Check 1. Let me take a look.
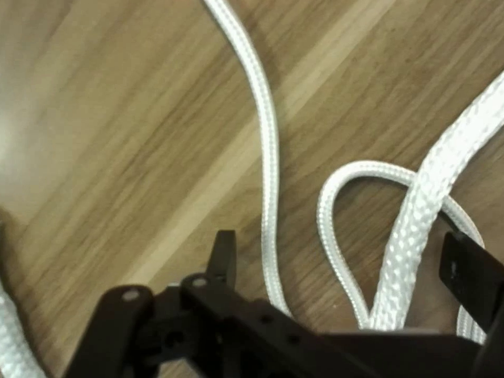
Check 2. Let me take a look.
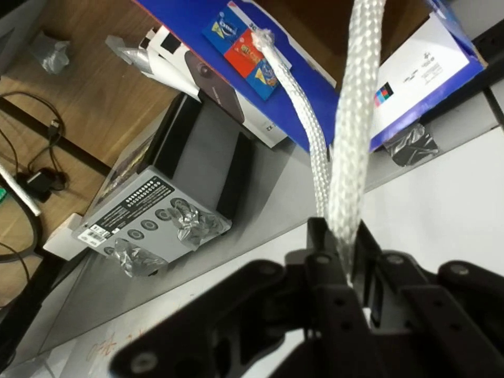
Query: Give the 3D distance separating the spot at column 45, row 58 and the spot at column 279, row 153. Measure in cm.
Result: 39.4 cm
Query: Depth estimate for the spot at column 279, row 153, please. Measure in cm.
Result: 61.2 cm
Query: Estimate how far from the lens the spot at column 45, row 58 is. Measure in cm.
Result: 61.5 cm
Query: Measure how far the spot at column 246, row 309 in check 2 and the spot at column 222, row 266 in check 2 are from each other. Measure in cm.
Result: 46.0 cm
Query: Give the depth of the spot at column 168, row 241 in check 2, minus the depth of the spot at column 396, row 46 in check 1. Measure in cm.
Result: 44.1 cm
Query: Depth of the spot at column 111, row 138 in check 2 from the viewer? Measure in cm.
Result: 74.0 cm
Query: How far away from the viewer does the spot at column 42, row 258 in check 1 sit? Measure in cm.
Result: 17.4 cm
